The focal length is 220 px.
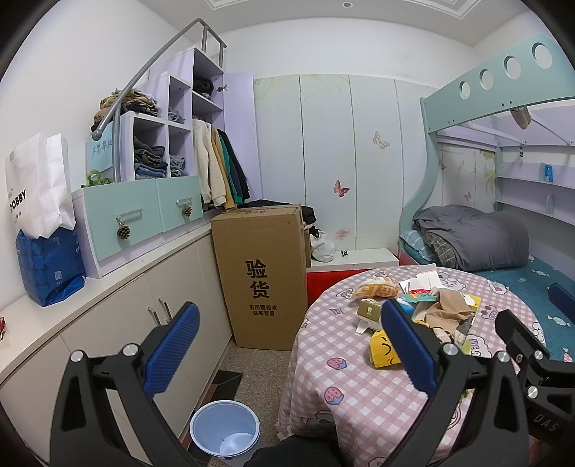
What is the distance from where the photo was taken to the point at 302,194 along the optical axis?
1687 mm

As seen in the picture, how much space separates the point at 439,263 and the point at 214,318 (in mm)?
1358

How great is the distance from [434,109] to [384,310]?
180.9 cm

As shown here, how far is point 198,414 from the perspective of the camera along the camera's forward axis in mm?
559

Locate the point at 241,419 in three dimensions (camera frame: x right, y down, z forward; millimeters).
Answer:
(-187, 701, 639)

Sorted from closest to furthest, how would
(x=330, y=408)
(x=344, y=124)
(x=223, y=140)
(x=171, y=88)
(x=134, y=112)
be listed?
(x=330, y=408) → (x=134, y=112) → (x=171, y=88) → (x=223, y=140) → (x=344, y=124)

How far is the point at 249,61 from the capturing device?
141.2 cm

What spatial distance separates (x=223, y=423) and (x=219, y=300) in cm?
68.2

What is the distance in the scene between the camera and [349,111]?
1.463 metres

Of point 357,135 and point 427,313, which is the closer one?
point 427,313

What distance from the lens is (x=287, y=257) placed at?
107.4 centimetres

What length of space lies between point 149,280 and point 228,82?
159.3 centimetres

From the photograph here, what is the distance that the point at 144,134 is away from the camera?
835mm

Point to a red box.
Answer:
(334,277)

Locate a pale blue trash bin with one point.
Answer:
(225, 429)

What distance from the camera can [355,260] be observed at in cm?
153.3

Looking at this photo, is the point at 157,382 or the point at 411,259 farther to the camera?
the point at 411,259

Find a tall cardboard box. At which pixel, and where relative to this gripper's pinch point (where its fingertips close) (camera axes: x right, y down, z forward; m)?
(262, 273), offset (-0.134, 0.136, 0.982)

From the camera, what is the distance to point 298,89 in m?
1.456

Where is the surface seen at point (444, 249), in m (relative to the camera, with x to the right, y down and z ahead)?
(0.920, 0.057, 1.078)
